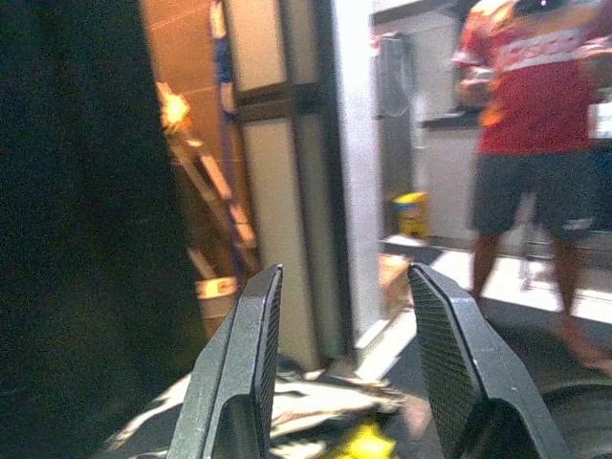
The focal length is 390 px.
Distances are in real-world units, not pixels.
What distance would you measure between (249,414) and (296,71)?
42.31 inches

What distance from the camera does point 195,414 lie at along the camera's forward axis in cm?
6.5

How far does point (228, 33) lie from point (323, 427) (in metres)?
1.125

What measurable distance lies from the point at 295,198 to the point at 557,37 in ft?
2.820

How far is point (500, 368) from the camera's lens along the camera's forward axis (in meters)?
0.073

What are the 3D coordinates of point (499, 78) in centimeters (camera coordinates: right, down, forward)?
(59.4, -45.3, 119.6)

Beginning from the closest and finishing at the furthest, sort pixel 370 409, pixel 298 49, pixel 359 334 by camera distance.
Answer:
pixel 370 409 → pixel 298 49 → pixel 359 334

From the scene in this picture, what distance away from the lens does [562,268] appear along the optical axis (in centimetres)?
124.7

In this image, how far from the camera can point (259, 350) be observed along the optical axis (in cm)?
7.6

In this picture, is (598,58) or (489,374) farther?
(598,58)

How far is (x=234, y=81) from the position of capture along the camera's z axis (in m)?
1.175

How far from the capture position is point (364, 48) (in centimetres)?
118.1

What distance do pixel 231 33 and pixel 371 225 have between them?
73.1 centimetres

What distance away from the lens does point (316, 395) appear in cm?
36.6

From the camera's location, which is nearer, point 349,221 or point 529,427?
point 529,427

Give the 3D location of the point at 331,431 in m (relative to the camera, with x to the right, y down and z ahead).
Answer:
(0.020, 0.182, 0.339)

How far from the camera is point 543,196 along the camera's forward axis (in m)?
1.197

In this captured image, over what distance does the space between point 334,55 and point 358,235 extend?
1.769 ft

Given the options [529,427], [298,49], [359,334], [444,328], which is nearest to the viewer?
[529,427]

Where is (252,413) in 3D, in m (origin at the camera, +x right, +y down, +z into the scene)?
(-0.010, 0.034, 0.070)

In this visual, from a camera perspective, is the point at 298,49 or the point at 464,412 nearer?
the point at 464,412

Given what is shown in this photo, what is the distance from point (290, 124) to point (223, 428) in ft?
3.300

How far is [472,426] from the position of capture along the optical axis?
0.071 m
